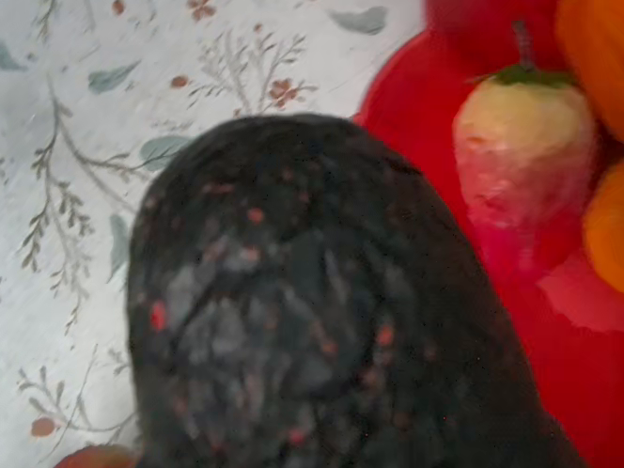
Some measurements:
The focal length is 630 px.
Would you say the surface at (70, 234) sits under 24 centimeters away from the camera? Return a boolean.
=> False
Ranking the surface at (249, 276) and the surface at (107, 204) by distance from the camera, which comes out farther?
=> The surface at (107, 204)
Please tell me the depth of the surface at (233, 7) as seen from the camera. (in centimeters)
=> Around 29.1 centimeters
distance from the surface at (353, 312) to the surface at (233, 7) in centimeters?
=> Around 25.0 centimeters
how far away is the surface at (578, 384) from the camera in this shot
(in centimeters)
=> Around 24.7 centimeters
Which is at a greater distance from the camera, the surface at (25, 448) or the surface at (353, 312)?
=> The surface at (25, 448)
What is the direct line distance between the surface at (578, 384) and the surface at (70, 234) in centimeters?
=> Around 22.3 centimeters
